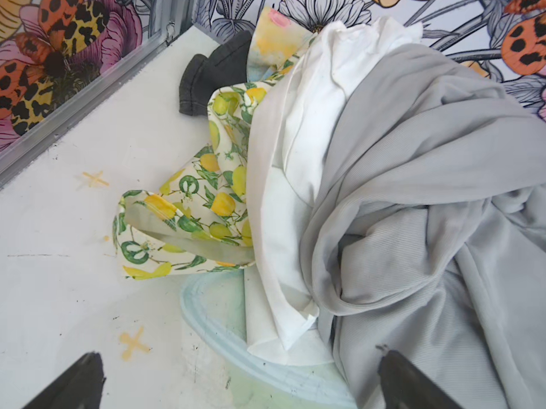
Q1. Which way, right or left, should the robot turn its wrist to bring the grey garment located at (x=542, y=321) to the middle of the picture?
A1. right

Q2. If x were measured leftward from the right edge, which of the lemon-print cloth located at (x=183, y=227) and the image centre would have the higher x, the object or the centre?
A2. the object

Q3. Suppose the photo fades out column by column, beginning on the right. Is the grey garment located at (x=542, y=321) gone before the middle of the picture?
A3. yes

